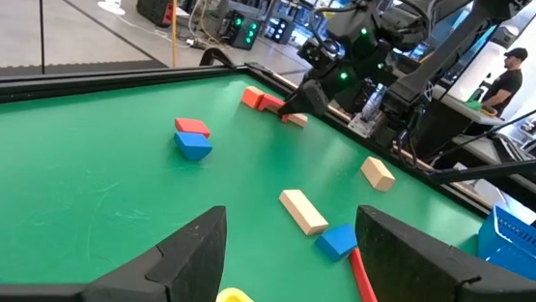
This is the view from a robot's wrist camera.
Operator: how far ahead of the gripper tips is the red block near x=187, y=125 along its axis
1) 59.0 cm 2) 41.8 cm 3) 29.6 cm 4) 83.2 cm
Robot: 3)
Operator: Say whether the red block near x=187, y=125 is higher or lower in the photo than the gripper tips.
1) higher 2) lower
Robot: 1)
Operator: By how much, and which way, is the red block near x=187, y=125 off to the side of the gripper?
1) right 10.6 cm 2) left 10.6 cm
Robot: 2)
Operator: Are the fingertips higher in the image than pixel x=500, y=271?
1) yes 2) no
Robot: 1)
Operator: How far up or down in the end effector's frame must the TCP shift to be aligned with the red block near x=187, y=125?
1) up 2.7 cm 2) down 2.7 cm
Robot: 2)
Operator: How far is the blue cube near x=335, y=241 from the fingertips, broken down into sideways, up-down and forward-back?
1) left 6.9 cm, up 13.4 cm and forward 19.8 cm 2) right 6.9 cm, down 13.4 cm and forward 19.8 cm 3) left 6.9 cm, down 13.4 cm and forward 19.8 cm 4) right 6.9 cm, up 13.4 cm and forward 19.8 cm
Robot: 2)
